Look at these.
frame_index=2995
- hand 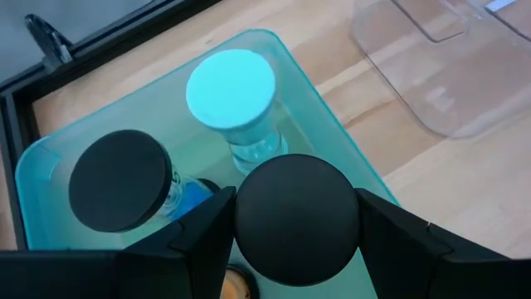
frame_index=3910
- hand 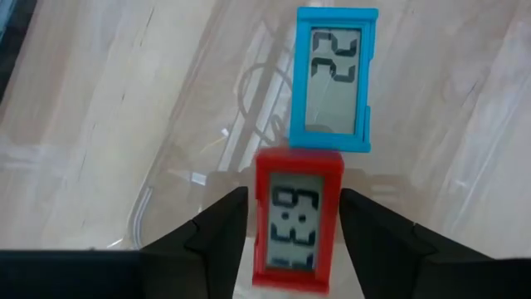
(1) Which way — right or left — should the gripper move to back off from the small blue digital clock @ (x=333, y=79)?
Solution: left
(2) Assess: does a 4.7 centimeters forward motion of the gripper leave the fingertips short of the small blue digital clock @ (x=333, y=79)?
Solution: no
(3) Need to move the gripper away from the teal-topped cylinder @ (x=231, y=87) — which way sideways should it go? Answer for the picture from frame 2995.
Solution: right
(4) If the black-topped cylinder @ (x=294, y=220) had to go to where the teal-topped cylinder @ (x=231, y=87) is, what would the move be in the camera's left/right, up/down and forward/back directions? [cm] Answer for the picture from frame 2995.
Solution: left by 2.6; up by 5.3; forward by 3.9
